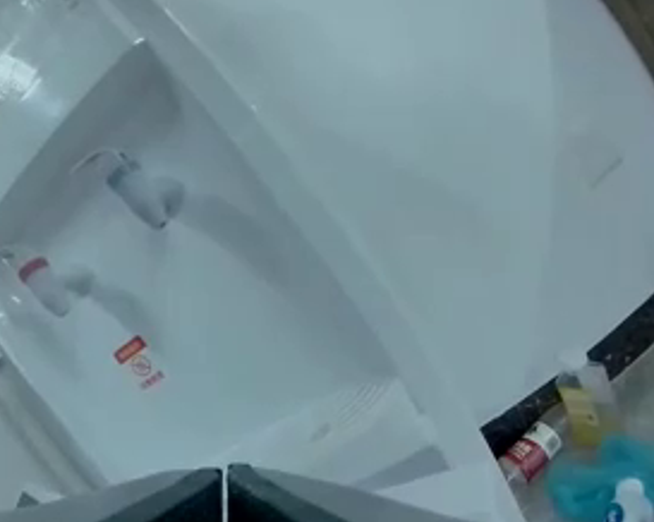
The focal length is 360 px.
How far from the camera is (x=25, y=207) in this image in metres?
0.238

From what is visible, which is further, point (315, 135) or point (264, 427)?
point (315, 135)

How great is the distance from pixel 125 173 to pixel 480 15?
0.617 m

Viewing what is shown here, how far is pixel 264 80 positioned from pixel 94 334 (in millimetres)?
460

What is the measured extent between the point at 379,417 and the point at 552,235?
525mm

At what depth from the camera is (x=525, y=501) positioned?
1.914 feet

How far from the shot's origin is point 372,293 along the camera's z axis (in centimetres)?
23.2

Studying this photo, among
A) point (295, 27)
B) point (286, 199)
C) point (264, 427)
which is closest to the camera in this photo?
point (286, 199)

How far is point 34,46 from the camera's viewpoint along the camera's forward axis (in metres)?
0.202

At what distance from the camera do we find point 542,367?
2.105 feet

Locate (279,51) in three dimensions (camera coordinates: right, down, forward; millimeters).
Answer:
(-62, -332, 534)

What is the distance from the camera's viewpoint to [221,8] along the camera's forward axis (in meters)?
0.519

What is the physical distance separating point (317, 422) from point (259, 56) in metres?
0.534

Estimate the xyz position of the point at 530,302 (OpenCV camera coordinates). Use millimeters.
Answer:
(354, 67, 618)

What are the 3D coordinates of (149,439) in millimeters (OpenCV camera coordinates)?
(-153, 162, 275)

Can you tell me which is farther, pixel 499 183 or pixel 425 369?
pixel 499 183

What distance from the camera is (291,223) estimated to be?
23.0cm

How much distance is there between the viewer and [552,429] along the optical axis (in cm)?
61.8

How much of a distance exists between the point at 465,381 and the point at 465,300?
15.0cm

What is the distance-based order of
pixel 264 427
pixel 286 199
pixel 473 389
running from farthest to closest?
pixel 473 389, pixel 264 427, pixel 286 199

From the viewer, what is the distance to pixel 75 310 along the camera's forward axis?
10.28 inches

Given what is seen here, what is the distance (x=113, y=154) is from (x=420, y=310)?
1.707 feet
